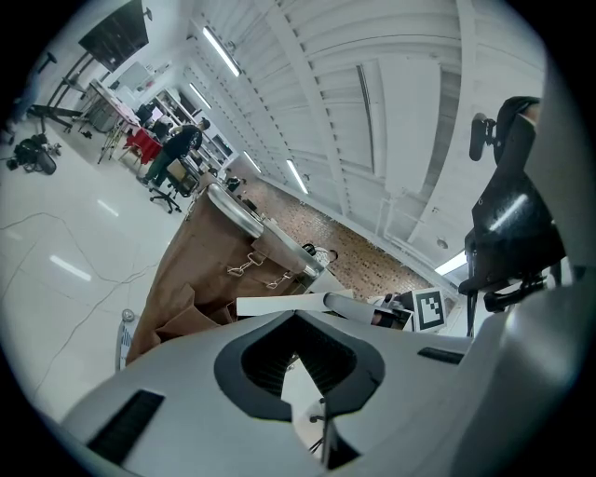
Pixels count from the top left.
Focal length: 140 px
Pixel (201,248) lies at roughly 22.9 cm from the camera.
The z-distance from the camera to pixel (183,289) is 22.0 cm.
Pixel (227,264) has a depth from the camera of 25.4 cm.
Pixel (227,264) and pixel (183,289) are 10.4 cm apart.
